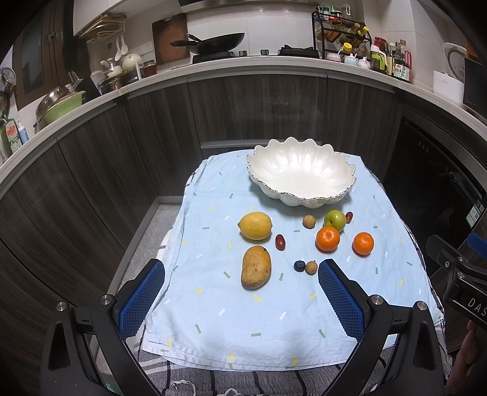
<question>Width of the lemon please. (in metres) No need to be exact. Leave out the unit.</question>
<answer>0.06</answer>
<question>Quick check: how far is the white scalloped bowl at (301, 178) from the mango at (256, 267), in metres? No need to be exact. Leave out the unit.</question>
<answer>0.30</answer>
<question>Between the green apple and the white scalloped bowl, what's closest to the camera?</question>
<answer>green apple</answer>
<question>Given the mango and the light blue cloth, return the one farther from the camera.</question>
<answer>mango</answer>
